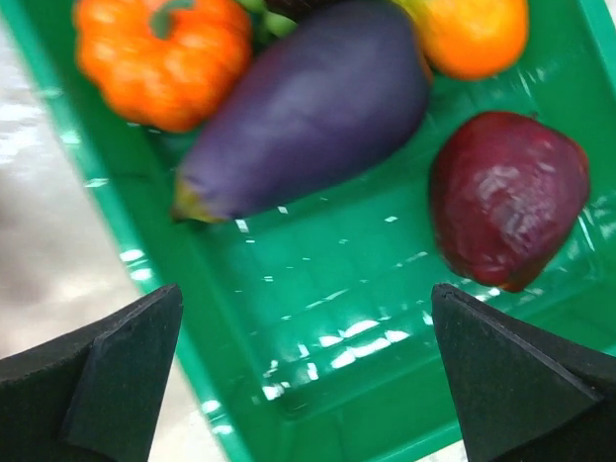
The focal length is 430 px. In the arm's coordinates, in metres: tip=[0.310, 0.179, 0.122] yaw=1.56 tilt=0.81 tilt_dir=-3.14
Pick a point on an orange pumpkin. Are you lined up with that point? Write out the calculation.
Orange pumpkin: at (163, 51)
Going straight down, the gripper lands at: (310, 274)
Gap right in the image ≈ -0.066 m
Gap up in the image ≈ 0.106 m
Image right, in the arm's axes = (cos(yaw), sin(yaw)) = (cos(1.56), sin(1.56)) = (0.011, 1.000)
Image up, in the arm's axes = (-sin(yaw), cos(yaw)) = (-1.000, 0.011)
Move = gap right × image right + gap up × image up = -0.066 × (0.011, 1.000) + 0.106 × (-1.000, 0.011) = (-0.107, -0.065) m
New position = tip + move = (0.310, 0.179) + (-0.107, -0.065) = (0.203, 0.114) m
Length of the move = √((-0.107)² + (-0.065)²) = 0.125 m
Lined up (within 0.02 m)? 0.125 ≥ 0.02, so no
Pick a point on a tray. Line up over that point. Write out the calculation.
Tray: at (306, 279)
Going straight down, the gripper lands at: (310, 274)
Gap right in the image ≈ -0.003 m
Gap up in the image ≈ -0.003 m
Image right, in the arm's axes = (cos(yaw), sin(yaw)) = (cos(1.56), sin(1.56)) = (0.011, 1.000)
Image up, in the arm's axes = (-sin(yaw), cos(yaw)) = (-1.000, 0.011)
Move = gap right × image right + gap up × image up = -0.003 × (0.011, 1.000) + (-0.003) × (-1.000, 0.011) = (0.003, -0.003) m
New position = tip + move = (0.310, 0.179) + (0.003, -0.003) = (0.313, 0.176) m
Length of the move = √(0.003² + (-0.003)²) = 0.004 m
Lined up to begin with (within 0.02 m)? 0.004 < 0.02, so yes
